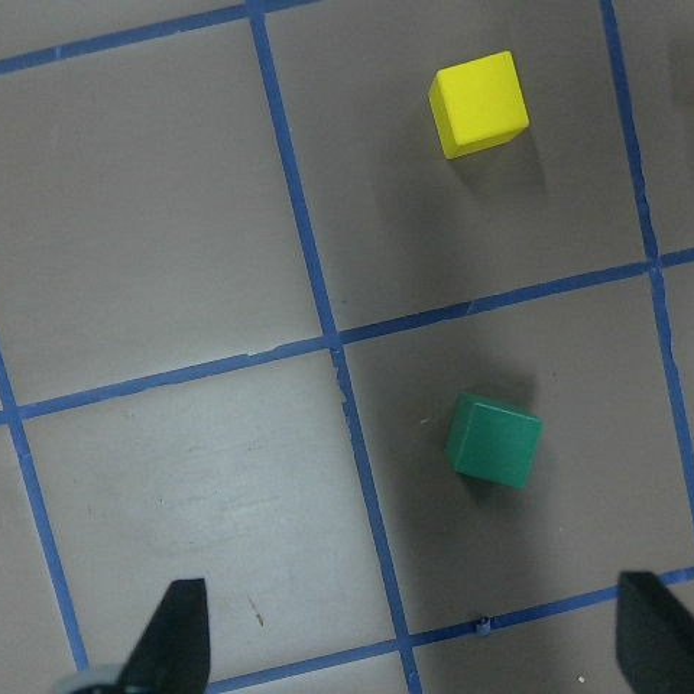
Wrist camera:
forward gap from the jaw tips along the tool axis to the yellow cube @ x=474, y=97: 0.293 metres
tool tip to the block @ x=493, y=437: 0.301 metres
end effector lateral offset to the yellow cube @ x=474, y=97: Right by 0.062 metres
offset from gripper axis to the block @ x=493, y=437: Right by 0.078 metres, down by 0.034 metres
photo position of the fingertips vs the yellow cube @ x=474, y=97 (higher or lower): Lower
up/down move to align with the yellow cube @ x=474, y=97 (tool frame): Up by 0.187 metres
